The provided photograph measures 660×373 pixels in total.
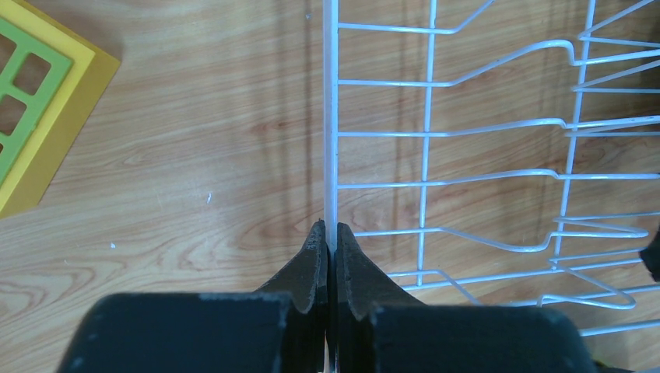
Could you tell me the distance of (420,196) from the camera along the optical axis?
0.785 ft

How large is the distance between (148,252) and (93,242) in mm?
31

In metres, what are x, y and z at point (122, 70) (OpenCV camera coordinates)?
(-0.118, -0.066, 0.183)

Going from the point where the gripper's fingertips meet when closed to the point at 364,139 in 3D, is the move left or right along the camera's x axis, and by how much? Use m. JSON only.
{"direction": "right", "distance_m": 0.020}

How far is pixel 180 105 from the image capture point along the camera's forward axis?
0.19 m

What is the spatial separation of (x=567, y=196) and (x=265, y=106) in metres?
0.24

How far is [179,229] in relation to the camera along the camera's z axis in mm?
209

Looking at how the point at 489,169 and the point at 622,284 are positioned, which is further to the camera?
the point at 622,284

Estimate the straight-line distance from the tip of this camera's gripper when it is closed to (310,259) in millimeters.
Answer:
51

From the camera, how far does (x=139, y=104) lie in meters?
0.19

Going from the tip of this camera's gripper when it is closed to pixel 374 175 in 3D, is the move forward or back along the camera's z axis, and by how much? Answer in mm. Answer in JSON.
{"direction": "forward", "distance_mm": 79}

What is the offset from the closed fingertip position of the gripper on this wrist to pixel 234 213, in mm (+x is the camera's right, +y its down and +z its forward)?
(-63, -2, 64)

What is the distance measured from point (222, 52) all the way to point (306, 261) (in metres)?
0.15

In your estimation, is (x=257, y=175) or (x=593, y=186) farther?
(x=593, y=186)

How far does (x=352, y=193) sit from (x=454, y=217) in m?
0.08

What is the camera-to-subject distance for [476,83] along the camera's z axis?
23.0cm

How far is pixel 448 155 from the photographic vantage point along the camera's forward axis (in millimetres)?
237

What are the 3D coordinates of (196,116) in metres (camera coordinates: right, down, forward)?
(-0.082, -0.043, 0.197)

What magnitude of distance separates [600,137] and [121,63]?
33.7cm

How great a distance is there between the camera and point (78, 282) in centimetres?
20.3

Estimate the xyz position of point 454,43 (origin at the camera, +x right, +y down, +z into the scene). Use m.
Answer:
(0.078, -0.097, 0.220)

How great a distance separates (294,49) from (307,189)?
0.09 metres

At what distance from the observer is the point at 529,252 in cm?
27.1

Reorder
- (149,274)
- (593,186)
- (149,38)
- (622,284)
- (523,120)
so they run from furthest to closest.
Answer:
1. (622,284)
2. (593,186)
3. (523,120)
4. (149,274)
5. (149,38)

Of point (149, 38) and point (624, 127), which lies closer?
point (149, 38)

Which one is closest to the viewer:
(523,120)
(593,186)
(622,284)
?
(523,120)

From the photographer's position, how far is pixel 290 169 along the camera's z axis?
0.707 feet
